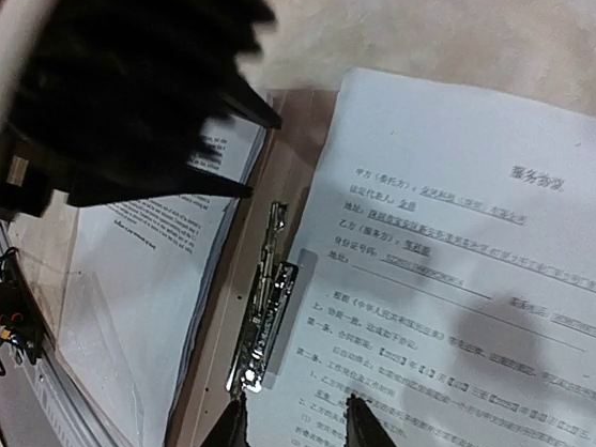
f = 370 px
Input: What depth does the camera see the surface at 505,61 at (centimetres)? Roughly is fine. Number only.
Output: 15
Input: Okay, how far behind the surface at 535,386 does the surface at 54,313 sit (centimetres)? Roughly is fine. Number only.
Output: 23
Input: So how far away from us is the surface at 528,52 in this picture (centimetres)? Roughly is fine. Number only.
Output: 15
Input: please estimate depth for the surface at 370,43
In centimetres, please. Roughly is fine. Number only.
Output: 19
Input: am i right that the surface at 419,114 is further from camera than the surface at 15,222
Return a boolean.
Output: False
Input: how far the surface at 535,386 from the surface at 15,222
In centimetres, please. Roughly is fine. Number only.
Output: 66
